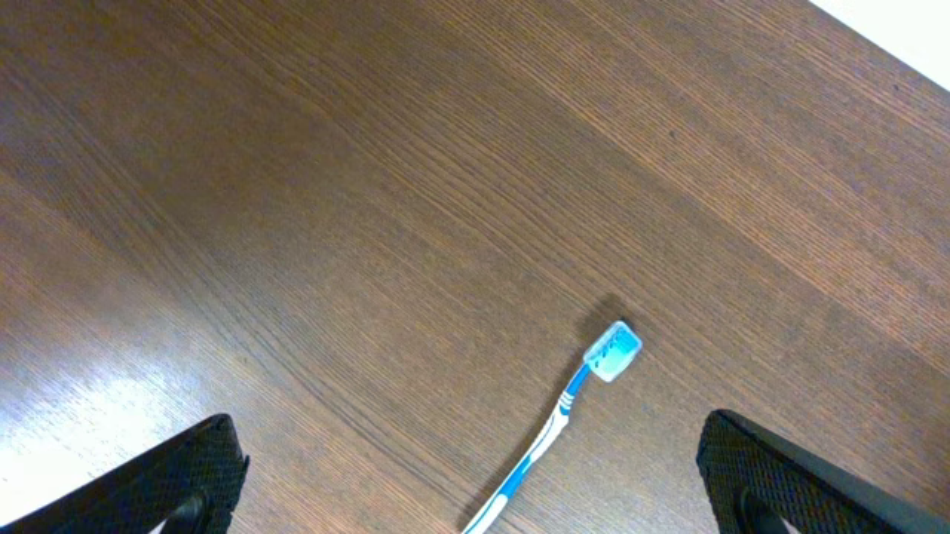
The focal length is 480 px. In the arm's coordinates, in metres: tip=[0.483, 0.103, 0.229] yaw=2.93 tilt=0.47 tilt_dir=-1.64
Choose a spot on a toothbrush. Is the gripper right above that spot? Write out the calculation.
Toothbrush: at (609, 356)
Spot straight below the gripper: (499, 321)
Gap right in the image ≈ 0.072 m
Gap up in the image ≈ -0.020 m
Image right, in the arm's axes = (cos(yaw), sin(yaw)) = (cos(2.93), sin(2.93)) = (-0.978, 0.210)
Image up, in the arm's axes = (-sin(yaw), cos(yaw)) = (-0.210, -0.978)
Move = gap right × image right + gap up × image up = 0.072 × (-0.978, 0.210) + (-0.020) × (-0.210, -0.978) = (-0.066, 0.035) m
Goal = tip + move = (0.483, 0.103) + (-0.066, 0.035) = (0.417, 0.138) m
Length of the move = √((-0.066)² + 0.035²) = 0.075 m
Lined up (within 0.02 m)? 0.075 ≥ 0.02, so no
